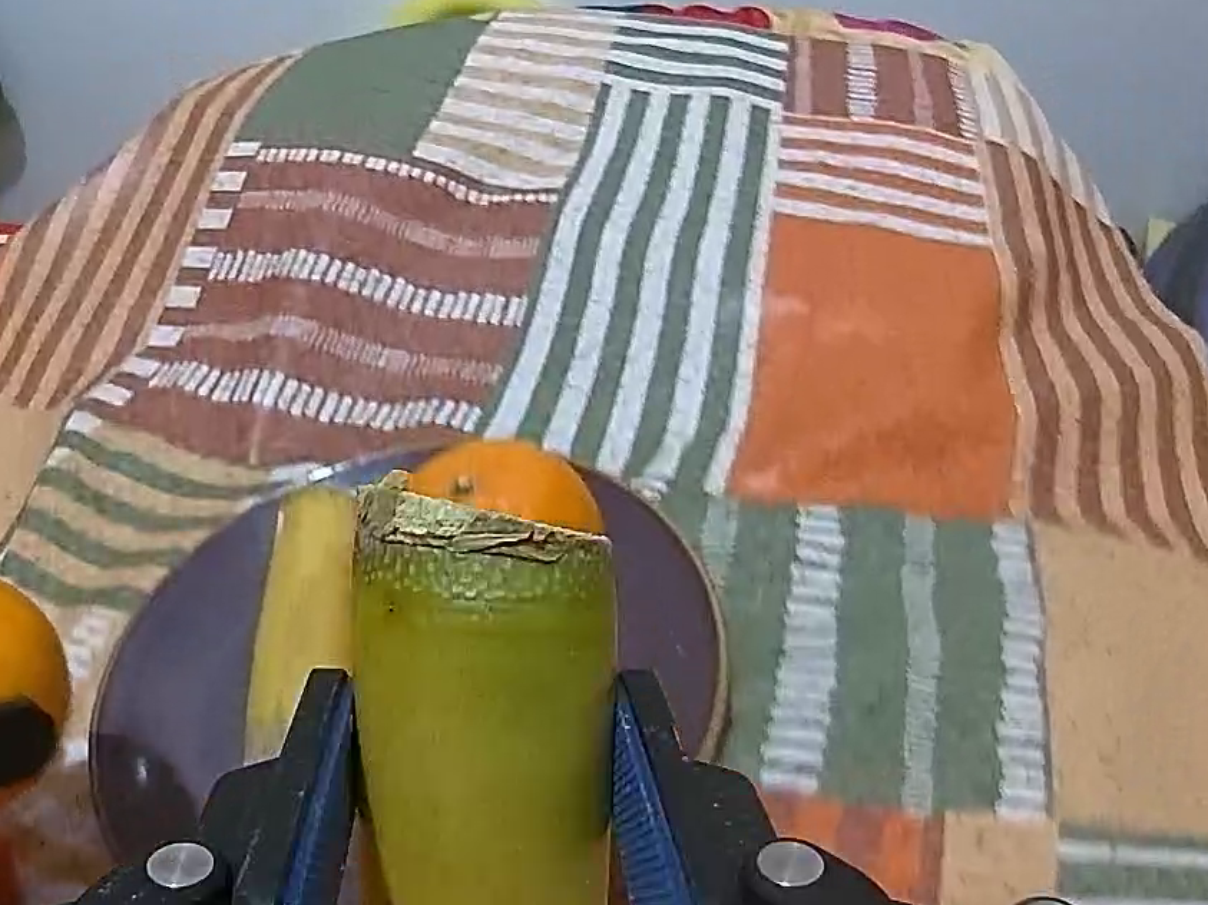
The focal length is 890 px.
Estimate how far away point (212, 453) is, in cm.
38.0
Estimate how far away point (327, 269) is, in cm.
41.5
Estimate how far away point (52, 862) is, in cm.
22.8
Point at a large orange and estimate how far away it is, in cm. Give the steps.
Pixel: (495, 474)
Opposite edges: (431, 458), (593, 495)
Apparent size = sqrt((593 - 431)**2 + (495 - 458)**2) = 166 px
Real size ~ 4.8 cm
Distance from the camera = focal length * real size / apparent size = 890 * 4.8 / 166 = 25.7 cm
